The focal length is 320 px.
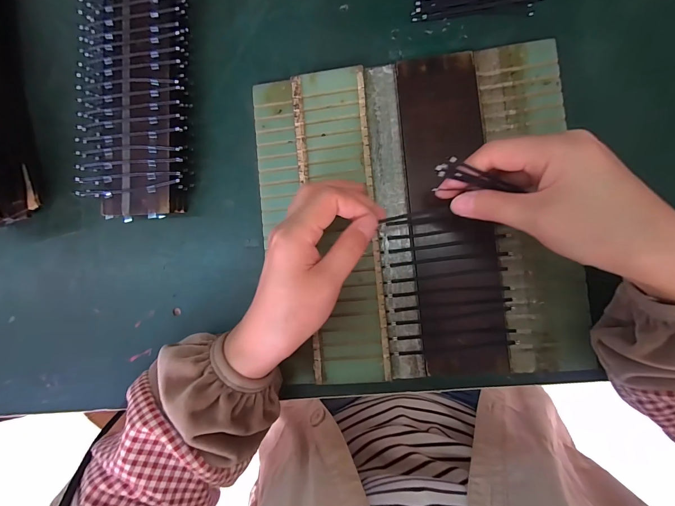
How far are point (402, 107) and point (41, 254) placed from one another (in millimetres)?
375

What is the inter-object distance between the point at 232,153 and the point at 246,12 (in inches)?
5.32

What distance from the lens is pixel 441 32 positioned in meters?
0.271

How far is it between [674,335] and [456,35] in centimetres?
26.7

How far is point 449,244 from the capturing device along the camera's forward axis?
10.33 inches

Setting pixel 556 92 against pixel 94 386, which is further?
pixel 94 386

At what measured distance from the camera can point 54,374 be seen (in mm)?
314

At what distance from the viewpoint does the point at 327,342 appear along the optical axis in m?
0.269

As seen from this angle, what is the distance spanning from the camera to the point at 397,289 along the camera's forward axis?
0.267 metres

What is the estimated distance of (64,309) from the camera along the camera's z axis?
315mm

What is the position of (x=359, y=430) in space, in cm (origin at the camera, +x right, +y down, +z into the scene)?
(2.5, 20.5, 36.6)

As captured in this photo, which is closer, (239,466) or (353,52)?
(239,466)

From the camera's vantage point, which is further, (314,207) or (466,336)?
(466,336)

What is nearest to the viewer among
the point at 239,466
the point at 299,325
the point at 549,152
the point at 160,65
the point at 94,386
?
the point at 549,152

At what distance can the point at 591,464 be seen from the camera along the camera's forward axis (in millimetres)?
298

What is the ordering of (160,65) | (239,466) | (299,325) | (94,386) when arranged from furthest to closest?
1. (94,386)
2. (160,65)
3. (239,466)
4. (299,325)

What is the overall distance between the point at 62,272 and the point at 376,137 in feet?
1.081

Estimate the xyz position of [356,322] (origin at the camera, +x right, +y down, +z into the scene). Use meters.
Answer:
(0.016, 0.058, 0.268)

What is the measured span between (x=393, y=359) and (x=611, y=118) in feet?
0.867

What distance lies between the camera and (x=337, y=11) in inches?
11.26

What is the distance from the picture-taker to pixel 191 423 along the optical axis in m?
0.198

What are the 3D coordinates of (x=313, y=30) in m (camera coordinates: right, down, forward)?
(-0.022, -0.204, 0.287)

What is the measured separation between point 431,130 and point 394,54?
7.8cm
